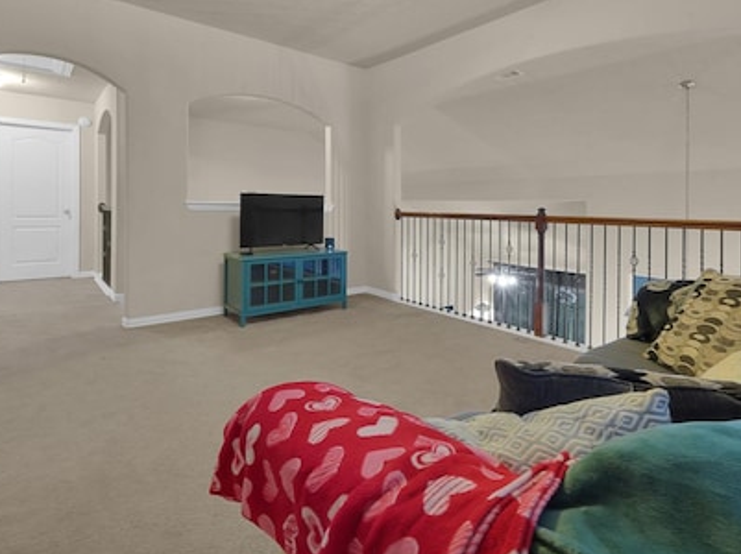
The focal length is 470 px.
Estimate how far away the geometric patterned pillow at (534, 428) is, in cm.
72.7
